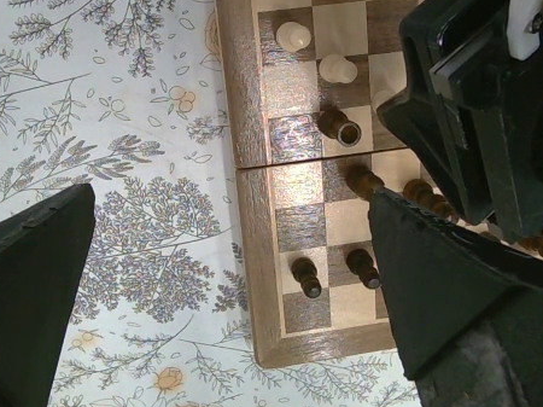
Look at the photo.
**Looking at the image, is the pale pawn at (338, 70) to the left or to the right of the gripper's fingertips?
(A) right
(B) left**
A

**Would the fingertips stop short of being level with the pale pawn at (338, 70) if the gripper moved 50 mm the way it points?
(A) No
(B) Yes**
B

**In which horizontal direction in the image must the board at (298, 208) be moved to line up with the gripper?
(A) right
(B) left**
B

